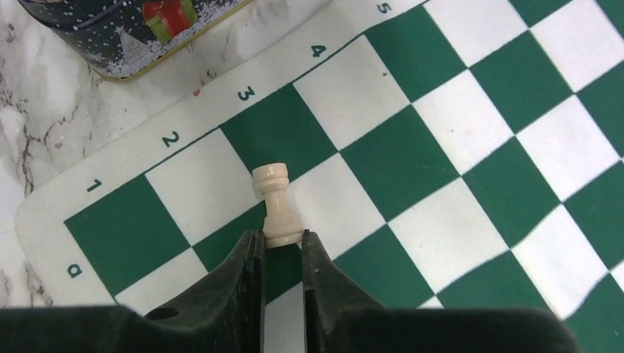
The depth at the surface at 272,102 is 16.6 centimeters.
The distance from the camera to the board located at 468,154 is 17.1 centimeters.
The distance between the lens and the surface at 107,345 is 3.1 centimeters.
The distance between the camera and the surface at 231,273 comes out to 9.6 centimeters.
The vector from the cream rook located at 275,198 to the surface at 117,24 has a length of 8.2 centimeters.
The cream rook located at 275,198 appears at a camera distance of 14.9 centimeters.
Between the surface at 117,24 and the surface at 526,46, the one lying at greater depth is the surface at 526,46.
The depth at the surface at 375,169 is 16.6 centimeters.
